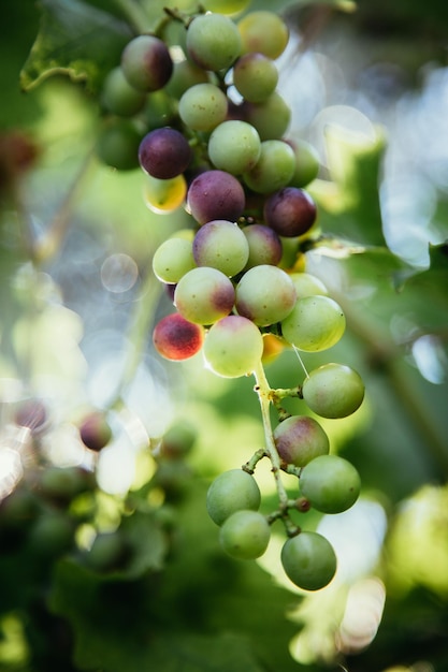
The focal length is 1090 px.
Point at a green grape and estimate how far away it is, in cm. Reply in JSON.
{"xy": [314, 323], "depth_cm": 27.0}
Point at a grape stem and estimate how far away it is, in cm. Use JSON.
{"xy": [273, 450], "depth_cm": 26.1}
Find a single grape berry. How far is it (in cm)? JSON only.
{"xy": [330, 483], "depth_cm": 25.0}
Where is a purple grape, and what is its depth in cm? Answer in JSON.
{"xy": [215, 196], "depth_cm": 28.1}
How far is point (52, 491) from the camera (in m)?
0.375
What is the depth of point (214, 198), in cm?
28.1
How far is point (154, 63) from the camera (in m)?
0.316
